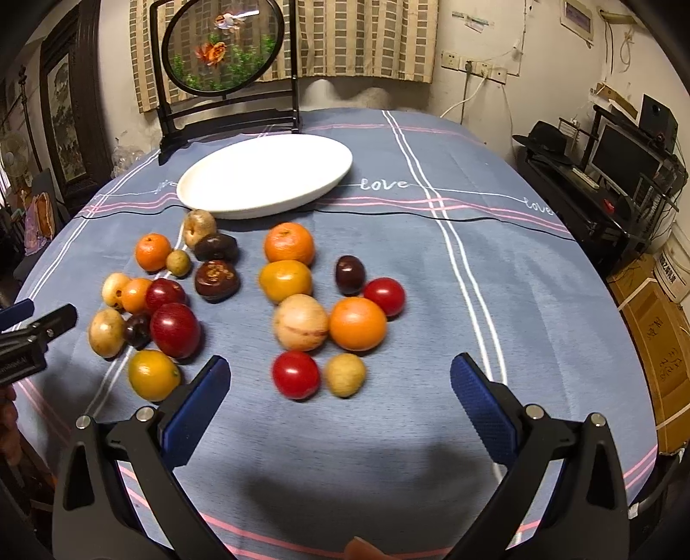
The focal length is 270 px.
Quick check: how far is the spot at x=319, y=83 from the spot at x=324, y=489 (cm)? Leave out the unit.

131

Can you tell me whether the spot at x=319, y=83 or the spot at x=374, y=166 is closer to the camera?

spot at x=374, y=166

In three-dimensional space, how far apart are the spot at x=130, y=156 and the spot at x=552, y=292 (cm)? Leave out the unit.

187

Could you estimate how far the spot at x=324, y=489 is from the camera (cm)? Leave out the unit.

12

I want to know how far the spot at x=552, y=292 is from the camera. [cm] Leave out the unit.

21

